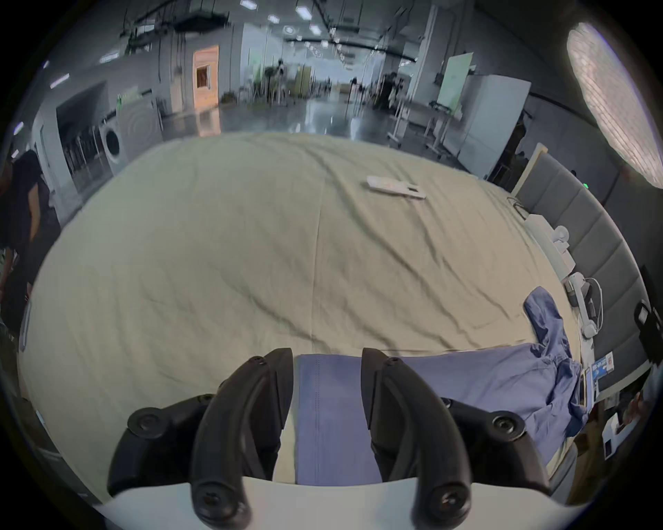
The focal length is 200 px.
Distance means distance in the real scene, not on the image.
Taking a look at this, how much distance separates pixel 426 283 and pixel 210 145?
78.9cm

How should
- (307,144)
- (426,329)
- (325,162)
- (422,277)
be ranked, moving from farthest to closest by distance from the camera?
(307,144), (325,162), (422,277), (426,329)

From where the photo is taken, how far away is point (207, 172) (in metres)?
0.404

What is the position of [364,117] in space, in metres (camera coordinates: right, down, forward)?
(0.729, -3.329, 3.544)

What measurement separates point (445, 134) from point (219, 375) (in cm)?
476.2

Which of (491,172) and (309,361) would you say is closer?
(309,361)

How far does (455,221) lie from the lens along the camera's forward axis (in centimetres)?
40.7

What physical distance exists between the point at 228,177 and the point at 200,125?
4207 mm

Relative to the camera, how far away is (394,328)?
0.224 meters

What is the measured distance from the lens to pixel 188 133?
7.803 ft

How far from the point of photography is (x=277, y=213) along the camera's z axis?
1.067 ft

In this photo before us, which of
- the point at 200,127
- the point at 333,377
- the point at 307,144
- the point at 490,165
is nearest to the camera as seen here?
the point at 333,377

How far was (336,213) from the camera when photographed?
346 millimetres

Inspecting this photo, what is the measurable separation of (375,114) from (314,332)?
18.476 feet

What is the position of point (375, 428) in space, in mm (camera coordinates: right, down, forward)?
(20, 76, 69)

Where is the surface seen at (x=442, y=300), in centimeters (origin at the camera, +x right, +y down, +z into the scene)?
(16.6, 5.1, 26.0)

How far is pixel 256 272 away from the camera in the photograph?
24.6cm

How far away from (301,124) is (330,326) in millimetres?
3496

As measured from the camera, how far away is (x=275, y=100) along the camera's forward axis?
3.804m

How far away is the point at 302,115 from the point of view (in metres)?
3.128

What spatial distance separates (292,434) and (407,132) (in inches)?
182.68

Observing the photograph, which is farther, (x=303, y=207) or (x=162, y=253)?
(x=303, y=207)
